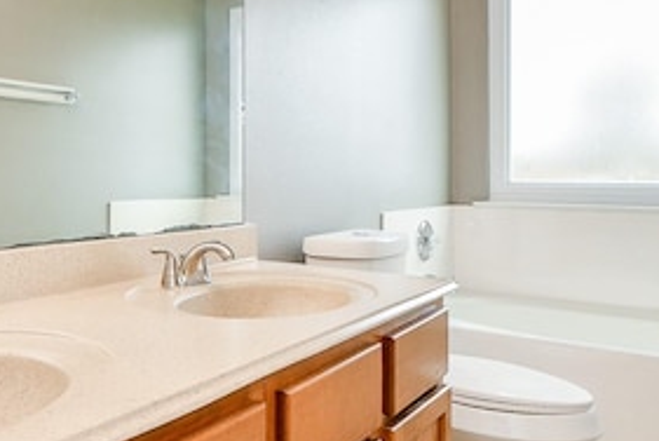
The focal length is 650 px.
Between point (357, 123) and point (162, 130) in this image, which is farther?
point (357, 123)

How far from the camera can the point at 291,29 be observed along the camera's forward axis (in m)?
1.99

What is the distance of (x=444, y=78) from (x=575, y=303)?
1.17 metres

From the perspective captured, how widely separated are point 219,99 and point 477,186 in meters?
2.00

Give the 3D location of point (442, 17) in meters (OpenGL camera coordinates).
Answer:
(0.52, 1.00, -3.33)

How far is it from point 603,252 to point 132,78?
7.91 ft

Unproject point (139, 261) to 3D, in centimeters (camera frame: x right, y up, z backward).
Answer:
(-43, -9, -141)

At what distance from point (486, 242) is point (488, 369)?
1.40 meters

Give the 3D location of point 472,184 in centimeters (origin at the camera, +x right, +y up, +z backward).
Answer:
(66, 20, -348)

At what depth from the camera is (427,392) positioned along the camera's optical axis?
148cm

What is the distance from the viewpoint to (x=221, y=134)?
1.74 meters

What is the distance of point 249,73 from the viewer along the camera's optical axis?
1798 millimetres

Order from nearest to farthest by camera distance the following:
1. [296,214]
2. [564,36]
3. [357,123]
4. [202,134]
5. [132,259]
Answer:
[132,259]
[202,134]
[296,214]
[357,123]
[564,36]

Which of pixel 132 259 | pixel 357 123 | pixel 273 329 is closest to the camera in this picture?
pixel 273 329

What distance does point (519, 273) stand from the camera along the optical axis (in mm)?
3349

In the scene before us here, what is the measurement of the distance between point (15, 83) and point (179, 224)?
1.86 feet

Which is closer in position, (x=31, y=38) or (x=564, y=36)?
(x=31, y=38)

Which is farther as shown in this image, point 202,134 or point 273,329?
point 202,134

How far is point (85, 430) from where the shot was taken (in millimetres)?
584

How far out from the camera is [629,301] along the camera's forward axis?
10.5 feet

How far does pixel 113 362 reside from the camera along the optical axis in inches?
30.9

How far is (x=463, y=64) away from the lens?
136 inches

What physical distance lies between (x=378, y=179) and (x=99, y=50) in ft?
4.91
